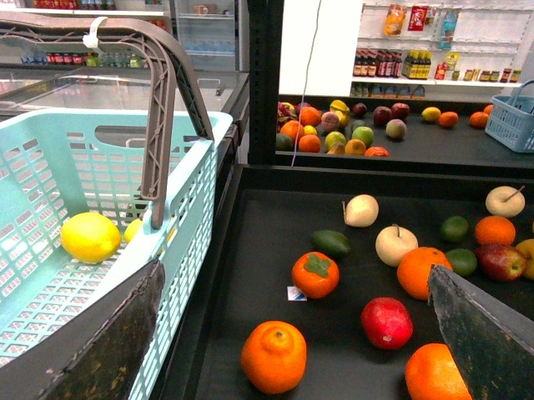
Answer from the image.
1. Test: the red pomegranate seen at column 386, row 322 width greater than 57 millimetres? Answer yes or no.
yes
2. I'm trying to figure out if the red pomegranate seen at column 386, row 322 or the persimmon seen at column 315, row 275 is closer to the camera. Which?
red pomegranate
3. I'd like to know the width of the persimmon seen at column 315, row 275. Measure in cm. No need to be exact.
8
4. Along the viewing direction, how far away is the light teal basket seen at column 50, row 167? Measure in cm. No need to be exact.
47
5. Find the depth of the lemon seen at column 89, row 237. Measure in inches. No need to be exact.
17
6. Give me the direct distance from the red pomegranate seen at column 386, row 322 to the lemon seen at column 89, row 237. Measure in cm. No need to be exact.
44
